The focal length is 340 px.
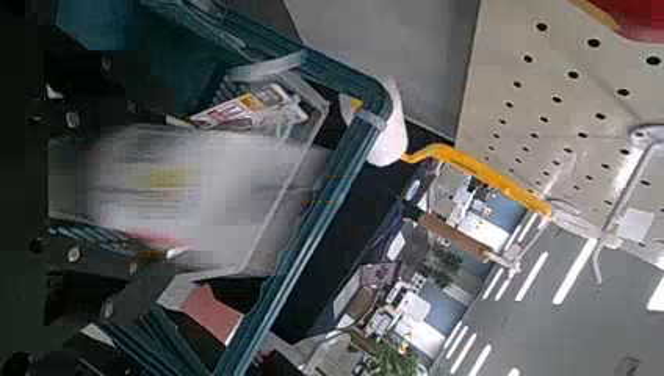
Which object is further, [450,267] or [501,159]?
[450,267]

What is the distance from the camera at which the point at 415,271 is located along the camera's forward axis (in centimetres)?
494.5

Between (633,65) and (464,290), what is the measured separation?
4.98 meters

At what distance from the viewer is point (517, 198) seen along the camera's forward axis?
235 mm

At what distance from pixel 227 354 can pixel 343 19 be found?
0.34 metres

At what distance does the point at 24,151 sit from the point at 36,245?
0.068 feet

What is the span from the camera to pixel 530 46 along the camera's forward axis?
217 mm

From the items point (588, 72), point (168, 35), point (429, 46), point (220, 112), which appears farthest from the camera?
point (168, 35)

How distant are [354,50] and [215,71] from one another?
17.1 cm

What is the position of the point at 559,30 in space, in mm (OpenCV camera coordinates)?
(131, -94, 195)

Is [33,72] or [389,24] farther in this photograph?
[389,24]

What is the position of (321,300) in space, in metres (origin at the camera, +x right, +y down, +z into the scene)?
(-0.055, 0.480, 1.506)

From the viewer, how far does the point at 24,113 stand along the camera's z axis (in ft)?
0.23

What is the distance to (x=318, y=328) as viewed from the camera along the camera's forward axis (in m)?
1.60

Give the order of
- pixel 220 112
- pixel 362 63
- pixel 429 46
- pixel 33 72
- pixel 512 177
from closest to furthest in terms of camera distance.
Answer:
pixel 33 72, pixel 220 112, pixel 429 46, pixel 512 177, pixel 362 63

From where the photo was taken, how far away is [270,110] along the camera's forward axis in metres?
0.31

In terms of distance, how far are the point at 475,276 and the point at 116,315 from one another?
513.1 centimetres

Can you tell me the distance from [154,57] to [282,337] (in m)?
1.39

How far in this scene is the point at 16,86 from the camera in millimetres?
68

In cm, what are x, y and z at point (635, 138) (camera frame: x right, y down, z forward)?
(20.3, -3.6, 22.7)

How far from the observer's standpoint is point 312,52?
17.5cm

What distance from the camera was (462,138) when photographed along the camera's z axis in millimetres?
385

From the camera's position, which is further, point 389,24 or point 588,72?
point 389,24
